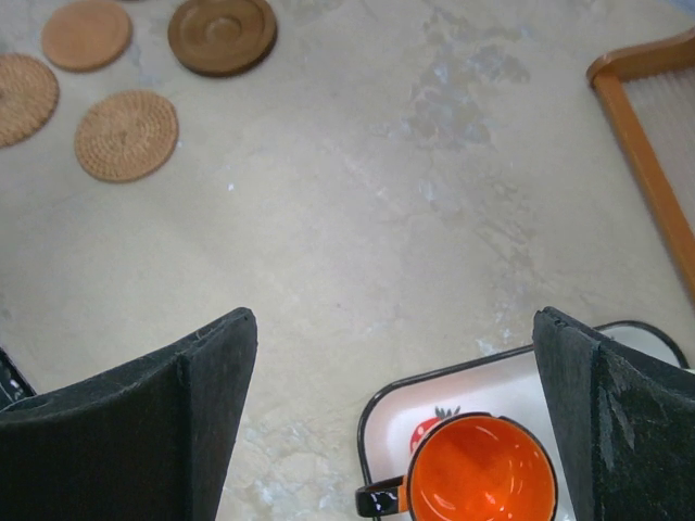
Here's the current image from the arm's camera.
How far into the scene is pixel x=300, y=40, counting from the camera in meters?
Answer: Looks like 0.497 m.
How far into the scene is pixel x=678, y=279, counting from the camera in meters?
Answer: Looks like 0.376 m.
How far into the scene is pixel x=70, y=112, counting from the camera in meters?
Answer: Looks like 0.496 m.
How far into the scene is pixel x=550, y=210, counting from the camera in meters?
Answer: Looks like 0.409 m.
